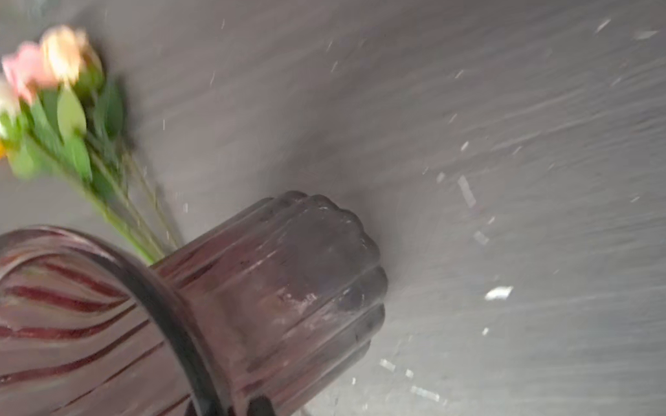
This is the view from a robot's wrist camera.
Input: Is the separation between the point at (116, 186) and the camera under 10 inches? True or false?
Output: false
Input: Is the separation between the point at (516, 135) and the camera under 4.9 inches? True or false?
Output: false
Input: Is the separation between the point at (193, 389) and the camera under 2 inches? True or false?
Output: false
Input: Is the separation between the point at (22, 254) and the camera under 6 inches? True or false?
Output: true
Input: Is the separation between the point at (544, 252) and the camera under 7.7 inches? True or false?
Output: false
